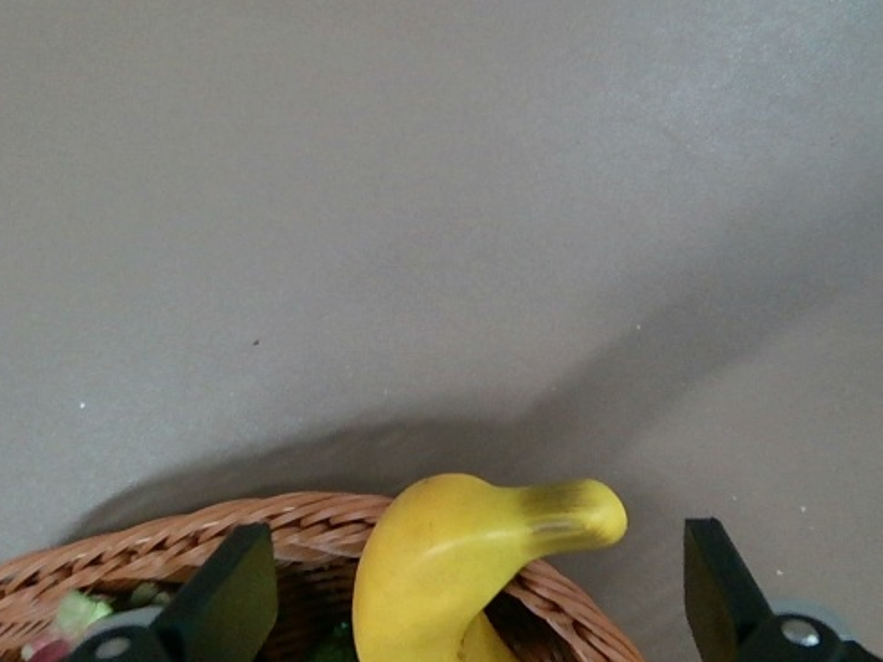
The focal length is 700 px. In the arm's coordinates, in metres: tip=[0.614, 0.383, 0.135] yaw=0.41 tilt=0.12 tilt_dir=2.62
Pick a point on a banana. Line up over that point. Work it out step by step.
Banana: at (455, 536)
Where the gripper would land: (488, 508)
Gap right in the image ≈ -0.009 m
Gap up in the image ≈ -0.008 m
Image right, in the arm's axes = (cos(yaw), sin(yaw)) = (cos(0.41), sin(0.41)) = (0.917, 0.399)
Image up, in the arm's axes = (-sin(yaw), cos(yaw)) = (-0.399, 0.917)
Move = gap right · image right + gap up · image up = -0.009 · (0.917, 0.399) + (-0.008) · (-0.399, 0.917) = (-0.005, -0.011) m
New position = tip + move = (0.614, 0.383) + (-0.005, -0.011) = (0.609, 0.372) m
Length of the move = √((-0.005)² + (-0.011)²) = 0.012 m
Lined up already (within 0.02 m)? 0.012 < 0.02, so yes
